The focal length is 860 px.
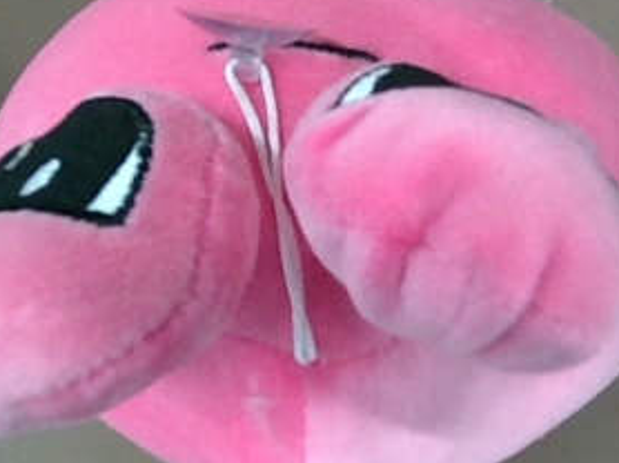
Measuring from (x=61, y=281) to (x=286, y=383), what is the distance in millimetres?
62

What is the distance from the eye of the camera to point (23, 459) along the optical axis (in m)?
0.371

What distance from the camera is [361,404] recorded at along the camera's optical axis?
0.170m

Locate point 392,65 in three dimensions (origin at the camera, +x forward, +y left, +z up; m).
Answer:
(0.135, -0.013, 0.026)

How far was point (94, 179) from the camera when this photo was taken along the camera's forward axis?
0.427 feet

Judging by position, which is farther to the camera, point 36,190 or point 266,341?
point 266,341

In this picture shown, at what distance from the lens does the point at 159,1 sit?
0.178 metres

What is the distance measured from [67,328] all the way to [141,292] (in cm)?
1.1

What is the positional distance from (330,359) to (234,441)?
3.2 cm

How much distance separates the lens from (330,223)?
12.4cm

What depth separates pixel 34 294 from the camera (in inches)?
4.69

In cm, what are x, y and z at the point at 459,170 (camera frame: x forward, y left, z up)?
(11.7, -2.1, 0.8)

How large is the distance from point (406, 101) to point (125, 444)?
0.887ft

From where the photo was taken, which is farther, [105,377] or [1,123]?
[1,123]

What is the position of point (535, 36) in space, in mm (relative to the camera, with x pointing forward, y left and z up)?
(193, -52, 44)

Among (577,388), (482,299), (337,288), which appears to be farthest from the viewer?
(577,388)

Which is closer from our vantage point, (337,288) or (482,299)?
(482,299)

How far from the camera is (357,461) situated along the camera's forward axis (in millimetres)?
178

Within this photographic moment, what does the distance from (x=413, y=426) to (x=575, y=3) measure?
158 mm

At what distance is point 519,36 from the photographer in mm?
185

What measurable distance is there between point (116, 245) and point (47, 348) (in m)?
0.017

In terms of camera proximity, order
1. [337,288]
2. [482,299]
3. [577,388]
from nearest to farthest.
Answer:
1. [482,299]
2. [337,288]
3. [577,388]

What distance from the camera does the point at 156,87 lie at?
156mm
